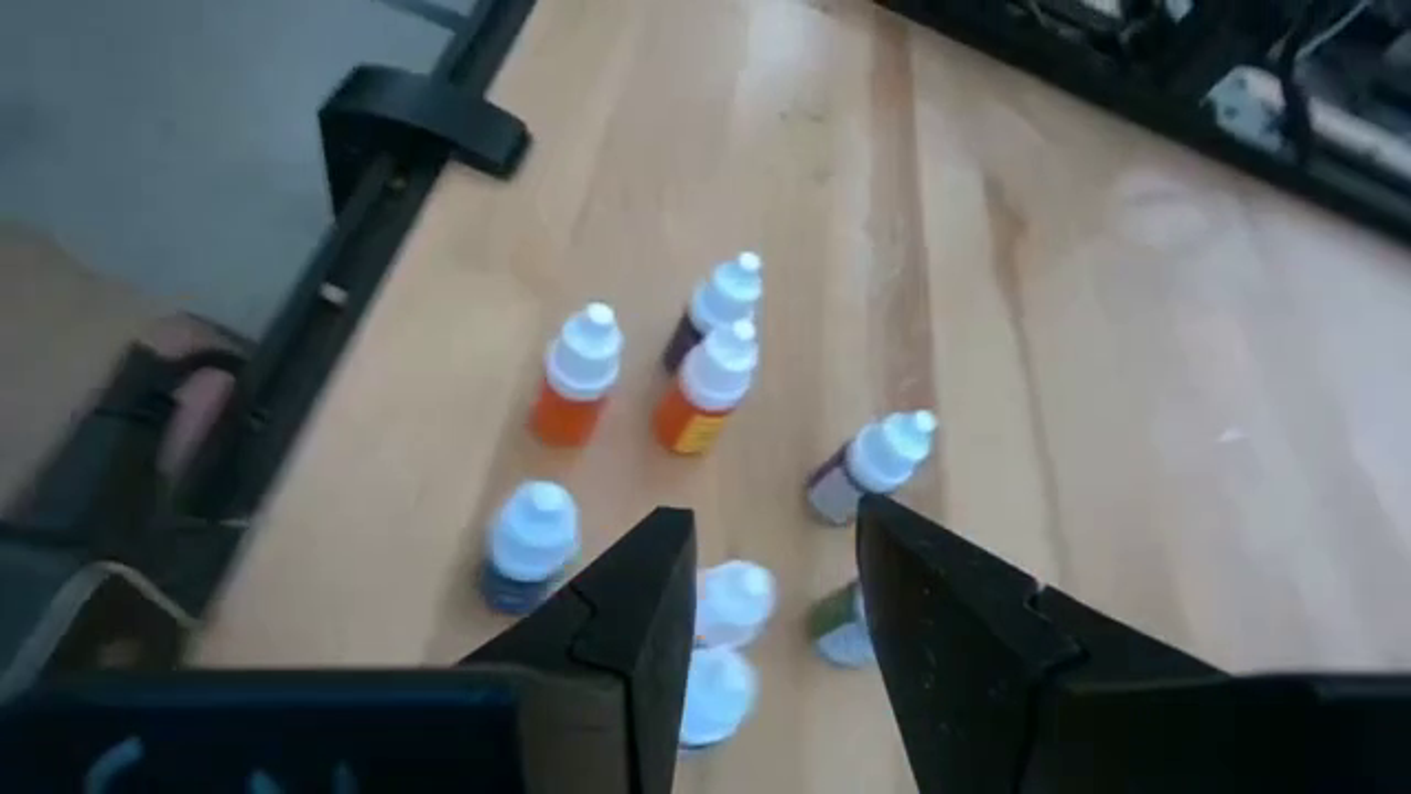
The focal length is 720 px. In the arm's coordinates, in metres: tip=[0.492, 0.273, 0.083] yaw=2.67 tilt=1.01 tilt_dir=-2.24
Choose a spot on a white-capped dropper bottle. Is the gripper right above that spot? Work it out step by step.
White-capped dropper bottle: pixel (869, 466)
Where the gripper would land: (652, 665)
Offset right in the image ≈ 0.050 m
Offset up in the image ≈ 0.047 m
Image right, in the arm's axes = (cos(yaw), sin(yaw)) = (cos(2.67), sin(2.67)) = (-0.891, 0.454)
Image up, in the arm's axes = (-sin(yaw), cos(yaw)) = (-0.454, -0.891)
Move = offset right × image right + offset up × image up = 0.050 × (-0.891, 0.454) + 0.047 × (-0.454, -0.891) = (-0.066, -0.019) m
Goal = tip + move = (0.492, 0.273) + (-0.066, -0.019) = (0.426, 0.254) m
Length of the move = √((-0.066)² + (-0.019)²) = 0.069 m
Lined up (within 0.02 m)? 0.069 ≥ 0.02, so no
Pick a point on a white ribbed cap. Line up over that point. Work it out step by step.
White ribbed cap: pixel (536, 521)
Where the gripper would land: (652, 665)
Offset right in the image ≈ -0.035 m
Offset up in the image ≈ 0.013 m
Image right, in the arm's axes = (cos(yaw), sin(yaw)) = (cos(2.67), sin(2.67)) = (-0.891, 0.454)
Image up, in the arm's axes = (-sin(yaw), cos(yaw)) = (-0.454, -0.891)
Move = offset right × image right + offset up × image up = -0.035 × (-0.891, 0.454) + 0.013 × (-0.454, -0.891) = (0.025, -0.027) m
Goal = tip + move = (0.492, 0.273) + (0.025, -0.027) = (0.517, 0.246) m
Length of the move = √(0.025² + (-0.027)²) = 0.037 m
Lined up to begin with (within 0.02 m)? 0.037 ≥ 0.02, so no
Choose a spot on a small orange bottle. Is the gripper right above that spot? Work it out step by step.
Small orange bottle: pixel (702, 398)
Where the gripper would land: (652, 665)
Offset right in the image ≈ 0.003 m
Offset up in the image ≈ 0.060 m
Image right, in the arm's axes = (cos(yaw), sin(yaw)) = (cos(2.67), sin(2.67)) = (-0.891, 0.454)
Image up, in the arm's axes = (-sin(yaw), cos(yaw)) = (-0.454, -0.891)
Move = offset right × image right + offset up × image up = 0.003 × (-0.891, 0.454) + 0.060 × (-0.454, -0.891) = (-0.030, -0.052) m
Goal = tip + move = (0.492, 0.273) + (-0.030, -0.052) = (0.462, 0.221) m
Length of the move = √((-0.030)² + (-0.052)²) = 0.060 m
Lined up (within 0.02 m)? 0.060 ≥ 0.02, so no
